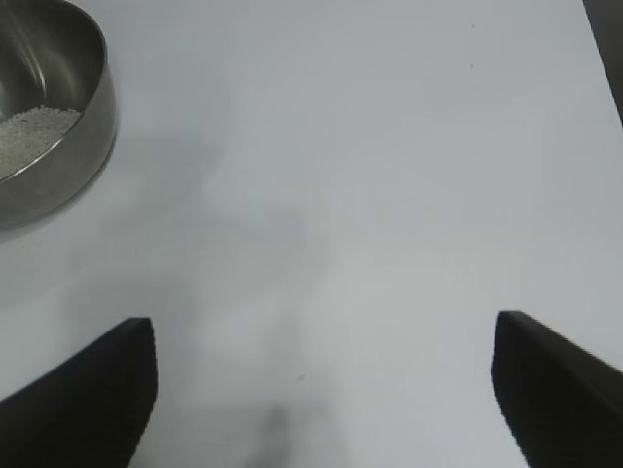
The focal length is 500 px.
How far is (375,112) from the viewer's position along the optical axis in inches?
16.81

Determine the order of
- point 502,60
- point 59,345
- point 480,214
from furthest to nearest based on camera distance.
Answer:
point 502,60 → point 480,214 → point 59,345

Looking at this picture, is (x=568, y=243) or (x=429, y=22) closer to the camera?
(x=568, y=243)

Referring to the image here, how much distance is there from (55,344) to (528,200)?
347 millimetres

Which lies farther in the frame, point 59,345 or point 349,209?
point 349,209

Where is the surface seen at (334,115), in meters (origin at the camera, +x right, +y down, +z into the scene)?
(0.017, -0.092, 0.426)

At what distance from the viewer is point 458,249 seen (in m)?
0.359

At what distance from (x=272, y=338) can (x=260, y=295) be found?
32 mm

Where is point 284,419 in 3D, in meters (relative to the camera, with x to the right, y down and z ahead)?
(-0.018, 0.117, 0.300)

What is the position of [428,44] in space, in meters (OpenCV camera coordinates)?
(0.107, -0.167, 0.470)

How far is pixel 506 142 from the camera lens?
1.338 ft

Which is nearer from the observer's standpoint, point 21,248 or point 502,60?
point 21,248

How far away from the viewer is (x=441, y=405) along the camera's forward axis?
0.304m

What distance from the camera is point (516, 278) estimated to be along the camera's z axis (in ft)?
1.138

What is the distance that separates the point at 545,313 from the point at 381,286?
0.357ft

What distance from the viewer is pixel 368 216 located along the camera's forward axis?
1.228 ft

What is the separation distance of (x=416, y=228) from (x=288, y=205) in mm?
97

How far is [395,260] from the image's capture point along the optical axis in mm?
355

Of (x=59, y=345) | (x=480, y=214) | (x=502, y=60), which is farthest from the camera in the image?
(x=502, y=60)

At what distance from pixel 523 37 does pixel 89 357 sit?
0.487 m

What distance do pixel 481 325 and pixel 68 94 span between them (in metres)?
0.378

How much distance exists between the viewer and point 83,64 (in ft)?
1.356

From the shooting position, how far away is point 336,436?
0.966ft
